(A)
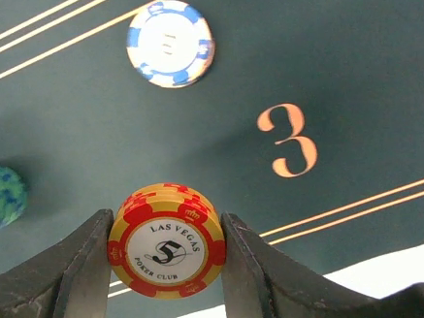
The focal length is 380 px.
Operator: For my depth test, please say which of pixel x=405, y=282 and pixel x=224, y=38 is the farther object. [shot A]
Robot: pixel x=405, y=282
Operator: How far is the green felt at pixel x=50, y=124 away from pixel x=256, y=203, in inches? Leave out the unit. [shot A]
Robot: 5.3
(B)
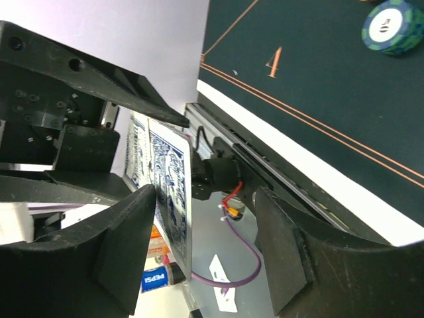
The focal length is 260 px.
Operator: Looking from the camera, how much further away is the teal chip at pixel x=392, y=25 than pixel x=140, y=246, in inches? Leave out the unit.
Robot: 3.9
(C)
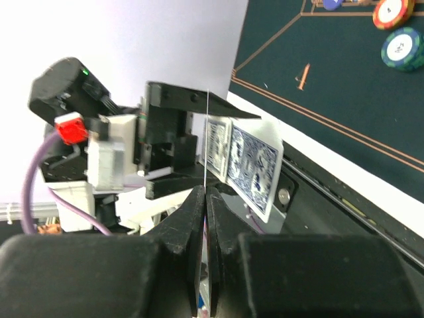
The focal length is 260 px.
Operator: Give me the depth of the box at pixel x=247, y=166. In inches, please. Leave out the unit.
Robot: 8.9
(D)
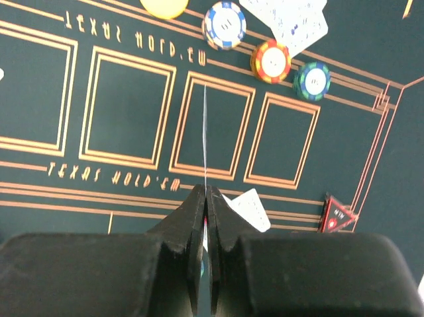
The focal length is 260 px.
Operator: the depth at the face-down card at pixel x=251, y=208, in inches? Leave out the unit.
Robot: 13.0
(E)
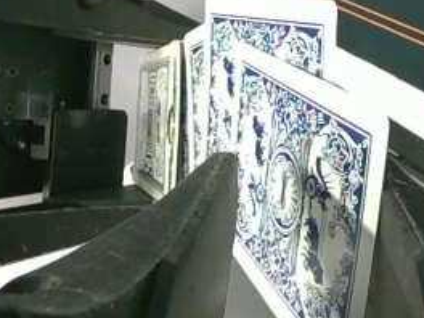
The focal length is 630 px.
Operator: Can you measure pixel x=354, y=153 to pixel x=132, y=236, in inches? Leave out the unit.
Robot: 2.2
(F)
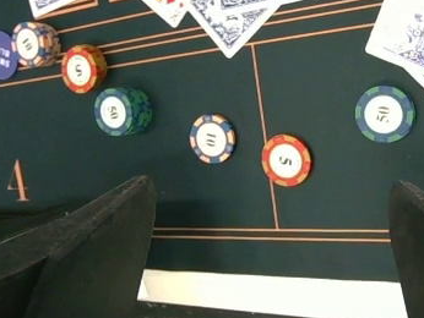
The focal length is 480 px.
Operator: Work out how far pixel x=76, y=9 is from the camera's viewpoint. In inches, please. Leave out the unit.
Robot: 17.7
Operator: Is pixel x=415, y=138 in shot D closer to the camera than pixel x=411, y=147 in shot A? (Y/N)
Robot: N
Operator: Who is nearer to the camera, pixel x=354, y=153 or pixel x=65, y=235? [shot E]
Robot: pixel x=354, y=153
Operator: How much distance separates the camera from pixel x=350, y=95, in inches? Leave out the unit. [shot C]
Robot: 14.7
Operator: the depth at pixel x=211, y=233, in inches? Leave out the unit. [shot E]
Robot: 4.6
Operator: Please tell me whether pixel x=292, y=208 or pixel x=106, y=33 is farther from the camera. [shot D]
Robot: pixel x=292, y=208
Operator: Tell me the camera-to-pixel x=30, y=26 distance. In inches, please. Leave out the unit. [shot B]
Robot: 19.4
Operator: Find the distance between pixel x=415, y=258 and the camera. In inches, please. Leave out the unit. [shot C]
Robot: 11.8
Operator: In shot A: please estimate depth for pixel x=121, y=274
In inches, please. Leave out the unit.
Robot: 5.1
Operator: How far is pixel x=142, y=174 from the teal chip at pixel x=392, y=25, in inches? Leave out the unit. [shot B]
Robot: 9.4
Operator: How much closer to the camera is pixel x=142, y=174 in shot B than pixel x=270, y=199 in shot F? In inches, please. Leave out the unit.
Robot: 8.5
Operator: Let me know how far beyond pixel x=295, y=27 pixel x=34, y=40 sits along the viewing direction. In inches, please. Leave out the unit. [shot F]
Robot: 4.2
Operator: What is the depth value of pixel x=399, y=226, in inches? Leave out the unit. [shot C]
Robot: 12.4
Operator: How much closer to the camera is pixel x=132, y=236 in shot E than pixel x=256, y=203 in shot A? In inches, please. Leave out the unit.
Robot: 5.5
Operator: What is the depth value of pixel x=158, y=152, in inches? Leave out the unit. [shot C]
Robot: 11.0
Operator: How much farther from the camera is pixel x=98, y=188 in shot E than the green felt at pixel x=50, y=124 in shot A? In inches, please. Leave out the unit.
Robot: 3.1
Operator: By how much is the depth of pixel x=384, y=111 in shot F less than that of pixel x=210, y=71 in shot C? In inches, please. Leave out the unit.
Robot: 15.6
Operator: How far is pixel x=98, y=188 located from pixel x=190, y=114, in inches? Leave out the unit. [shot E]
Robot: 3.3
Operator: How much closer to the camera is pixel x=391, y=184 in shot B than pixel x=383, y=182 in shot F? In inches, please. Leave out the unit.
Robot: 3.5
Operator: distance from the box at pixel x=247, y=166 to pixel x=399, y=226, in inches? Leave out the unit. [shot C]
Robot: 9.1
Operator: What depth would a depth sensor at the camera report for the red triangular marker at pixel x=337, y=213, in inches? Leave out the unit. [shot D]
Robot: 14.3
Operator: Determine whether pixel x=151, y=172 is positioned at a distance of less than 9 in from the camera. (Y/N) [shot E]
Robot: N
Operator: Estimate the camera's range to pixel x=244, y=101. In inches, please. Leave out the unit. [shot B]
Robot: 18.4
